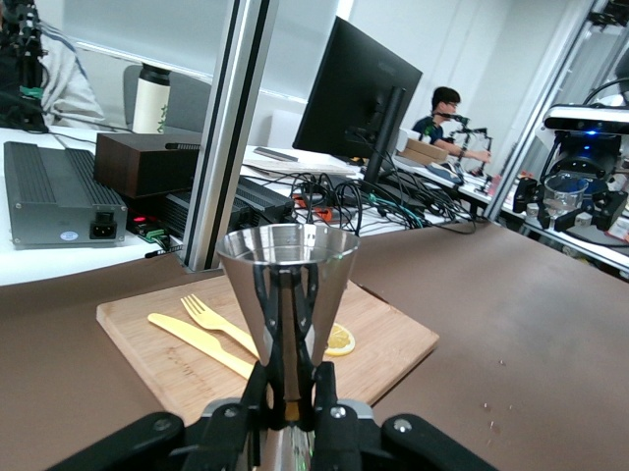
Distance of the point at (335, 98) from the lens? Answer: 98.7 centimeters
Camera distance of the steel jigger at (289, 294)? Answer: 10.4 centimeters
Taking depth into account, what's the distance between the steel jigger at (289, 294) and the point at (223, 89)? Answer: 37.2 centimeters
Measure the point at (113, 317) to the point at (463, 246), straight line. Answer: 89.0 centimeters
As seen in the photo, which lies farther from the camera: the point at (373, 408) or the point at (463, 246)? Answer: the point at (463, 246)
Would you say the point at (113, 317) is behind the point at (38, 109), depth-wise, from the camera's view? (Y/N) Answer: N
